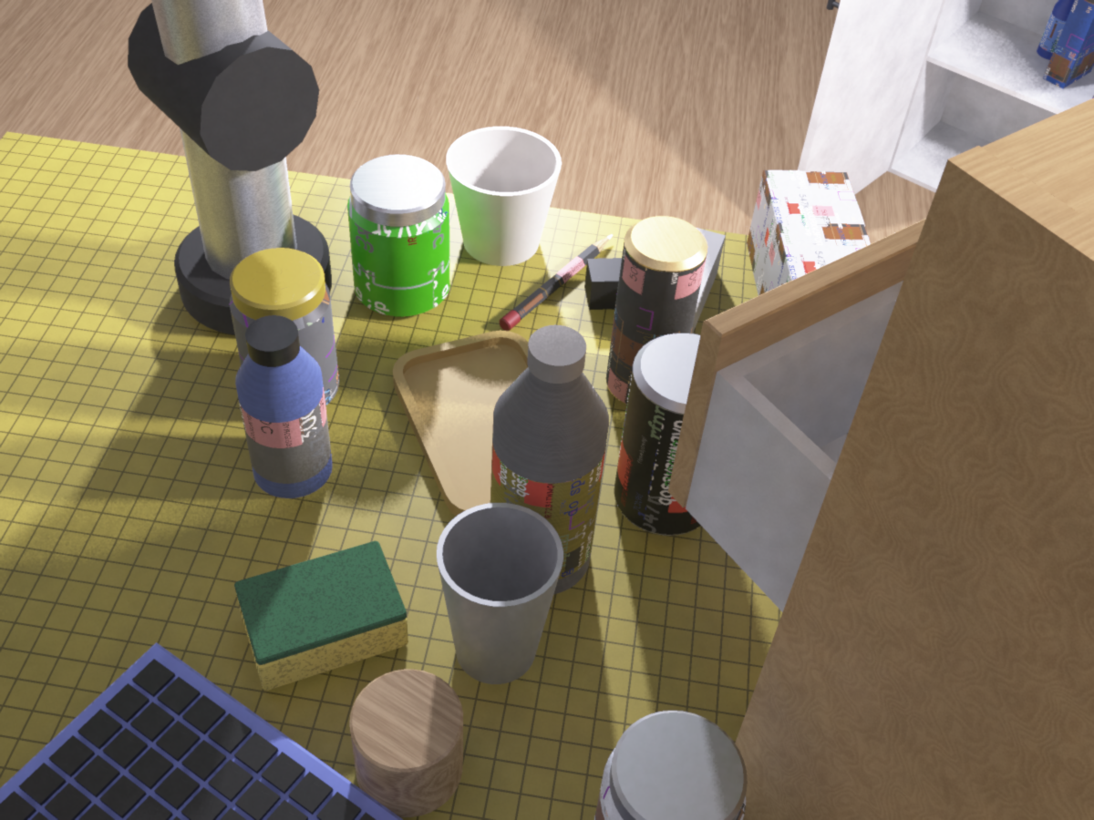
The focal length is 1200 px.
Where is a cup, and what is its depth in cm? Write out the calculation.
Position in the image: (502, 169)
Edge pixels: (496, 126), (524, 260)
Apparent size = sqrt((524 - 496)**2 + (260 - 126)**2) = 137 px
Physical size ~ 10.5 cm
Depth = focal length * physical size / apparent size = 1200 * 10.5 / 137 = 92.0 cm
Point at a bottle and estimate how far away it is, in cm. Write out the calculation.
Position in the image: (283, 410)
Edge pixels: (242, 414), (323, 399)
Apparent size = sqrt((323 - 242)**2 + (414 - 399)**2) = 82 px
Physical size ~ 4.9 cm
Depth = focal length * physical size / apparent size = 1200 * 4.9 / 82 = 71.7 cm
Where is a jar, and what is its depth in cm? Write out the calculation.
Position in the image: (399, 235)
Edge pixels: (397, 155), (399, 316)
Apparent size = sqrt((399 - 397)**2 + (316 - 155)**2) = 161 px
Physical size ~ 11.5 cm
Depth = focal length * physical size / apparent size = 1200 * 11.5 / 161 = 85.7 cm
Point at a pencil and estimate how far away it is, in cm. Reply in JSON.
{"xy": [551, 285], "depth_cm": 90.5}
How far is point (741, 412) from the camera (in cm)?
51.8
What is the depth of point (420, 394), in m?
0.831
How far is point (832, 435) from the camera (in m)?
0.620
